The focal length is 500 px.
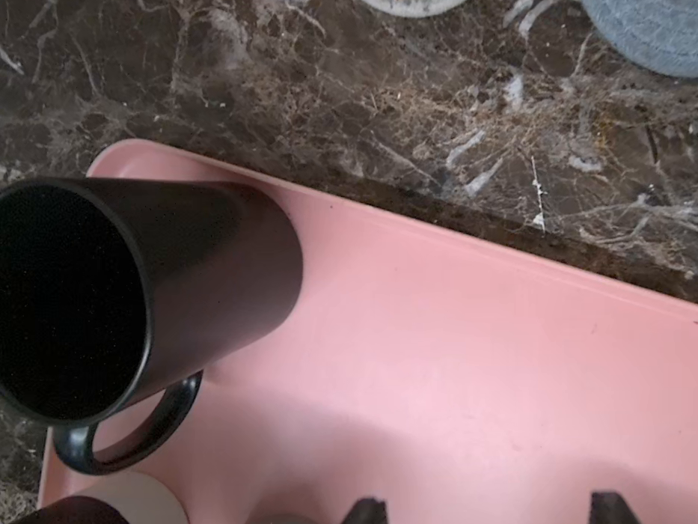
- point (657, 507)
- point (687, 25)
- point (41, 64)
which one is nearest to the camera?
point (687, 25)

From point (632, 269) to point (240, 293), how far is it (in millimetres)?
175

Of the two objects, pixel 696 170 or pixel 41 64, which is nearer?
pixel 696 170

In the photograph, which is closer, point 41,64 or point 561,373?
point 561,373

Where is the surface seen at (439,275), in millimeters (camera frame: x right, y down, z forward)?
(46, 6, 248)

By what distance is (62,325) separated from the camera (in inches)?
9.76

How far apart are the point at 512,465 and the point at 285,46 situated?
0.229 meters

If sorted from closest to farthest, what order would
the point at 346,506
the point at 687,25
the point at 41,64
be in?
the point at 687,25, the point at 346,506, the point at 41,64

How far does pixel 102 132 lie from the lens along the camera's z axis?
323 mm

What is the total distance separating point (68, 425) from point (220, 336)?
2.12 inches

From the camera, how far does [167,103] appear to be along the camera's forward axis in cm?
30.4

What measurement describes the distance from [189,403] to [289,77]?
163 millimetres

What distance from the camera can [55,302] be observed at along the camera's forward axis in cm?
24.8

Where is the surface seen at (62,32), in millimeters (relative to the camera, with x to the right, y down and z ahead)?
(-150, -119, 326)

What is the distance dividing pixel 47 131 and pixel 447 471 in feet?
0.930

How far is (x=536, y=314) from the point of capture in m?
0.230

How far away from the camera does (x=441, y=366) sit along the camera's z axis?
9.99 inches

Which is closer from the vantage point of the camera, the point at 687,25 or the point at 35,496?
the point at 687,25

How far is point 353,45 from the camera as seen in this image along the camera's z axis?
256 mm

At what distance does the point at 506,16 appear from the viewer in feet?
0.731

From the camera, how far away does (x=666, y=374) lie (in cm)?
20.7

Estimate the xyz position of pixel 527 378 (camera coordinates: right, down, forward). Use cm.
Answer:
(8.8, 5.3, 23.6)

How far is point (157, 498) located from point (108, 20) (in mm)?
245
